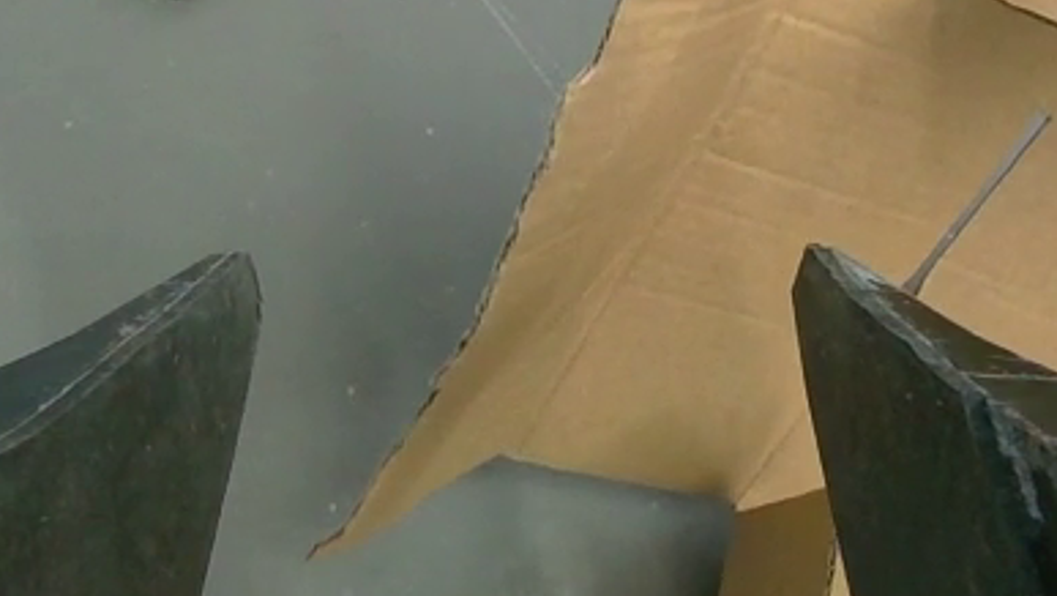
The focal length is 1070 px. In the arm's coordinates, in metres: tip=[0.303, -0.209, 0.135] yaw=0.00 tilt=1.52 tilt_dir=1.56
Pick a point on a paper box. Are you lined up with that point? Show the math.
Paper box: at (801, 86)
Where the gripper would land if lowered straight down: (359, 503)
Error right in the picture ≈ 0.053 m
Error up in the picture ≈ 0.050 m
Picture right, in the arm's axes = (cos(yaw), sin(yaw)) = (cos(0.00), sin(0.00)) = (1.000, 0.000)
Picture up, in the arm's axes = (-sin(yaw), cos(yaw)) = (0.000, 1.000)
Move = error right · picture right + error up · picture up = 0.053 · (1.000, 0.000) + 0.050 · (0.000, 1.000) = (0.053, 0.050) m
Target = tip + move = (0.303, -0.209) + (0.053, 0.050) = (0.356, -0.159) m
Distance to move = √(0.053² + 0.050²) = 0.073 m
Lined up (within 0.02 m)? 0.073 ≥ 0.02, so no
